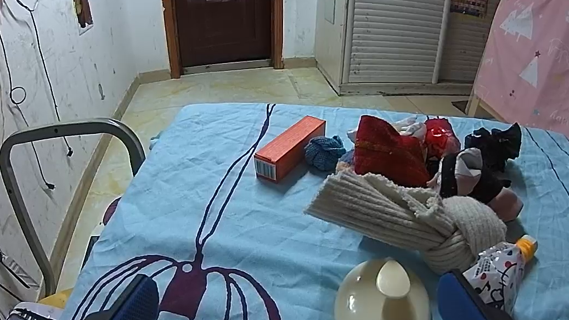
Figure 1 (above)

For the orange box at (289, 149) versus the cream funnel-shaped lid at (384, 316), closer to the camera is the cream funnel-shaped lid.
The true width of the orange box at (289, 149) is 3.5 centimeters.
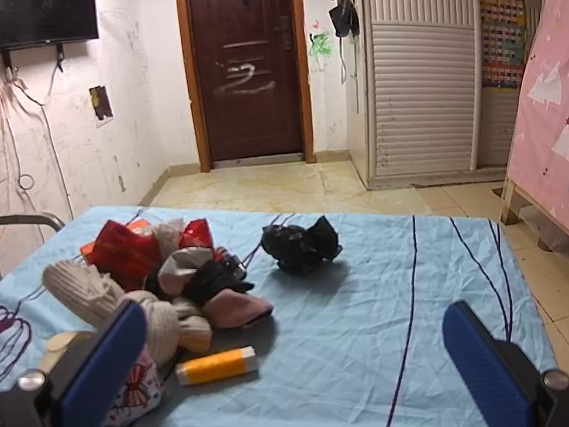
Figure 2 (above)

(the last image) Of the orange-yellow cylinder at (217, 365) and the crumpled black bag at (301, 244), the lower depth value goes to the orange-yellow cylinder.
